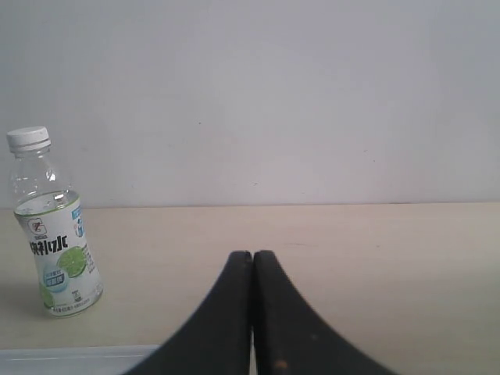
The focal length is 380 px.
Question: From the fingertips, how far forward (along the gripper axis) is the bottle near (58, 242), in cm? Roughly is fine. Number only.
Answer: 27

Question: Can you see if the bottle near (58, 242) is left of the fingertips?
Answer: yep

